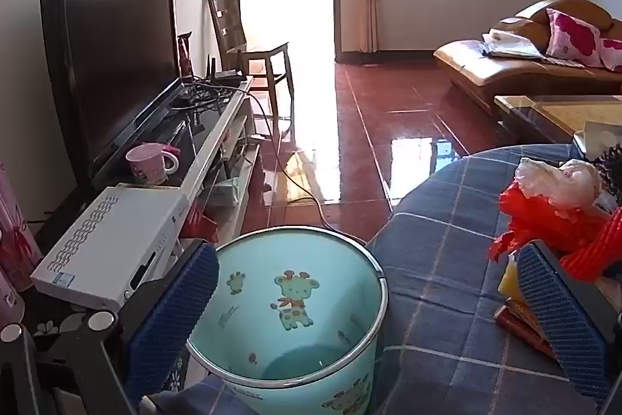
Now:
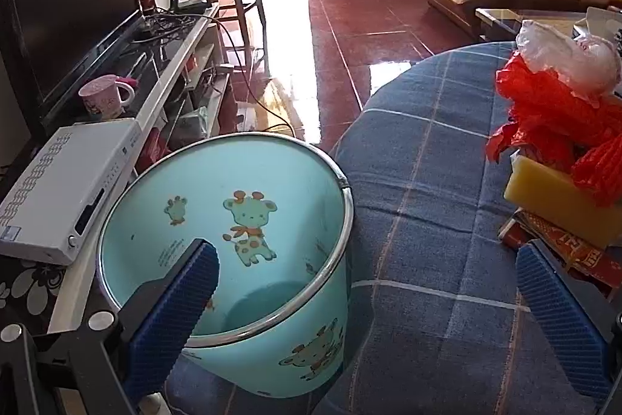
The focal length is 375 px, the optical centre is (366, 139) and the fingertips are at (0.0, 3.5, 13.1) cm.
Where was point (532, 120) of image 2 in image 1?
[524, 233]
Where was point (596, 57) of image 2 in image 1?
[578, 182]
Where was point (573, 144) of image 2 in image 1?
[555, 249]
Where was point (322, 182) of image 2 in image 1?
[360, 271]
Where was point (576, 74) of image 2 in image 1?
[560, 198]
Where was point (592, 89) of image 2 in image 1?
[572, 208]
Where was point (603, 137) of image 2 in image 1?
[578, 245]
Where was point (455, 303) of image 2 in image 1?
[458, 362]
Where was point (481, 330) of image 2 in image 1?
[475, 381]
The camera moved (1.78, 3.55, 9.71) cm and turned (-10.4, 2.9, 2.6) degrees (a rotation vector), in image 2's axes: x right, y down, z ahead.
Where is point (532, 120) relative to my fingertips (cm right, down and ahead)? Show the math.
In image 1: (524, 233)
Lens distortion: too large to triangulate
Depth ≈ 24.8 cm
Right of the camera ≈ 11.8 cm
Down from the camera ≈ -1.3 cm
Offset = (right, down, depth) − fingertips = (11.8, -1.3, 24.8) − (0.0, 3.5, 13.1) = (11.8, -4.8, 11.7) cm
Is that point where the fingertips would close? no
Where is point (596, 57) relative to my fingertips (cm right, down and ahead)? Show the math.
In image 1: (578, 182)
Lens distortion: too large to triangulate
Depth ≈ 24.4 cm
Right of the camera ≈ 17.7 cm
Down from the camera ≈ -6.3 cm
Offset = (right, down, depth) − fingertips = (17.7, -6.3, 24.4) − (0.0, 3.5, 13.1) = (17.7, -9.8, 11.3) cm
Is that point where the fingertips would close? no
